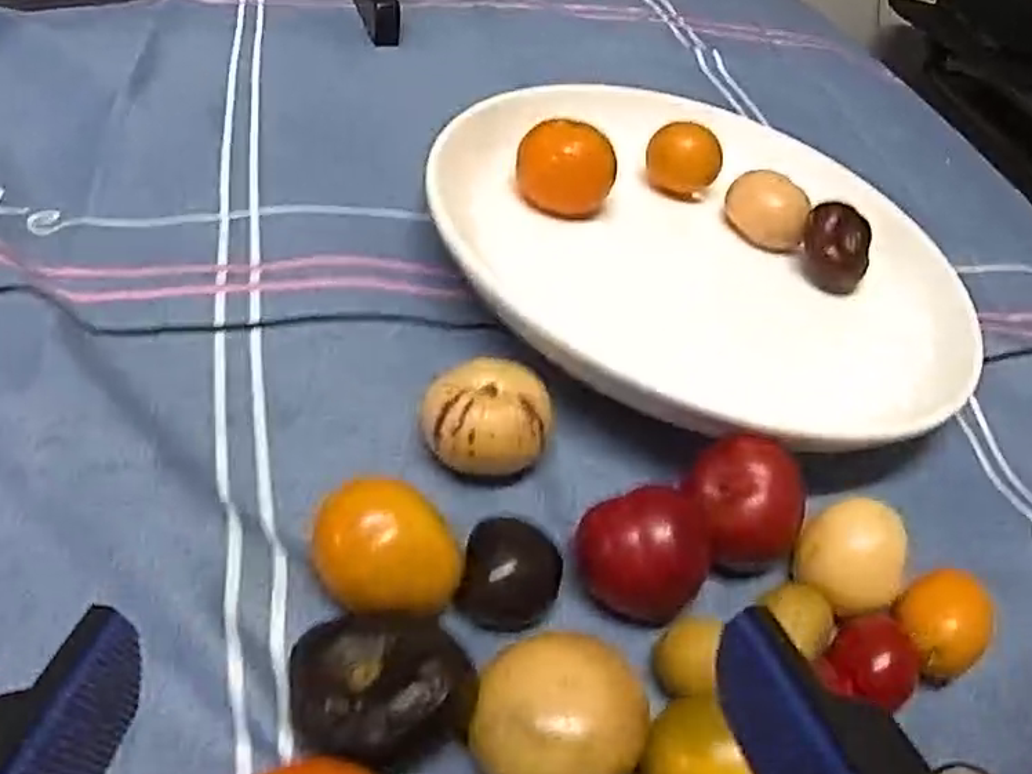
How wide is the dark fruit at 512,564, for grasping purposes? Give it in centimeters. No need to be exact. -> About 3 cm across.
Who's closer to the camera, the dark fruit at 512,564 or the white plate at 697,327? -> The dark fruit is closer.
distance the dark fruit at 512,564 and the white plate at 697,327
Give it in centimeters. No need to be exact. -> About 15 cm apart.
